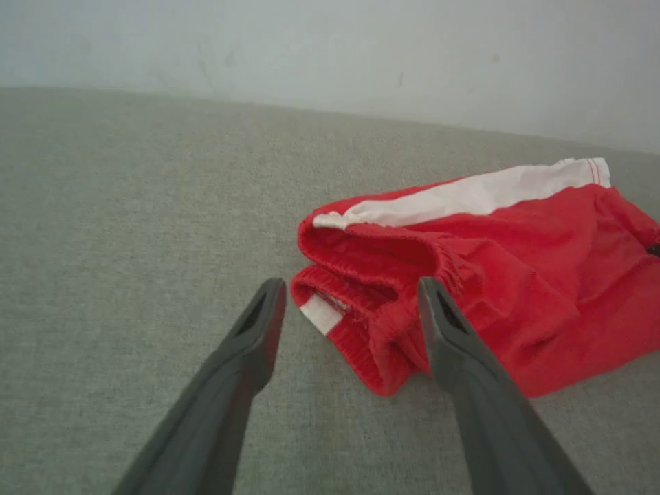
Input: At what distance from the camera does the surface at <136, 278> appear? Roughly is fine.
Output: Somewhere near 8 in.
Input: At what distance from the camera does the surface at <345, 123> appear? Roughly is fine.
Output: Somewhere near 14 in.
Input: At what distance from the camera does the surface at <161, 143> appear? Roughly is fine.
Output: Somewhere near 11 in.
